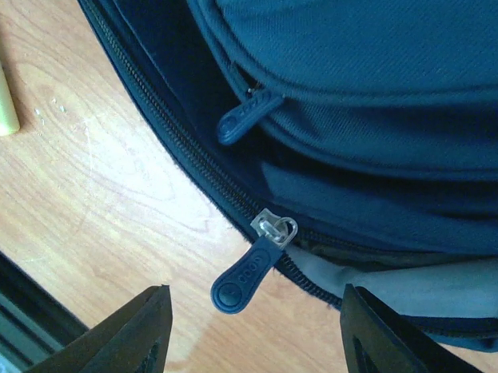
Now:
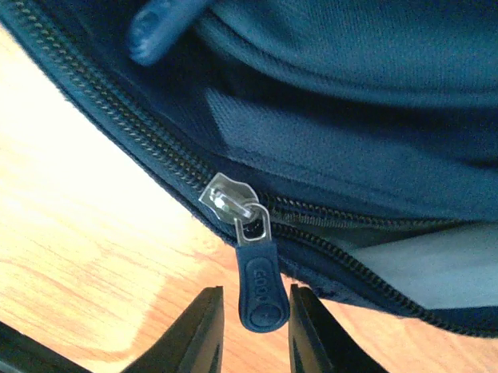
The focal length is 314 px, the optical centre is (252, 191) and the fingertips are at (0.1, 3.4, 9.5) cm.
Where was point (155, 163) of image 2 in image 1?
[225, 202]
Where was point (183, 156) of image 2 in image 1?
[244, 198]
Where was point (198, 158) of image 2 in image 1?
[253, 200]
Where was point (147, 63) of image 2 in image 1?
[228, 144]
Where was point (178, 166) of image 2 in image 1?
[240, 204]
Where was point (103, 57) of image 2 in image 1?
[201, 139]
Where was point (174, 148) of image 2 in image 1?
[239, 193]
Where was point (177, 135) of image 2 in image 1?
[241, 186]
